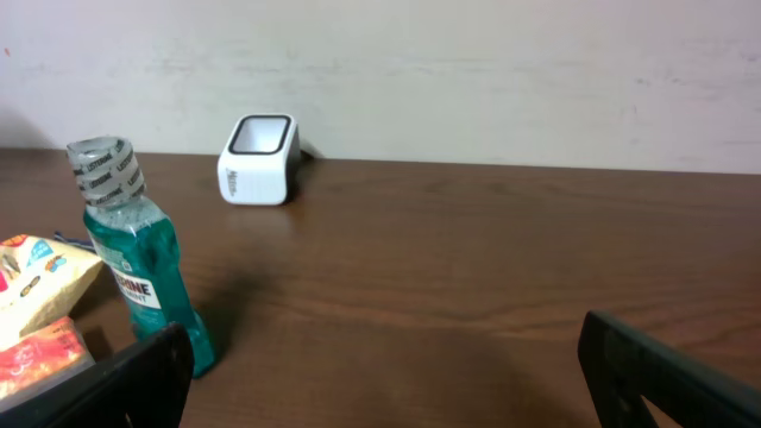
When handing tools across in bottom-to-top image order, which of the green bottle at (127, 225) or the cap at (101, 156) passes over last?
The cap.
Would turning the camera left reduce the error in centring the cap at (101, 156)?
Yes.
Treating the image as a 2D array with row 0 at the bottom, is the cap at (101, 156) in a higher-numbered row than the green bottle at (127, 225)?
Yes.
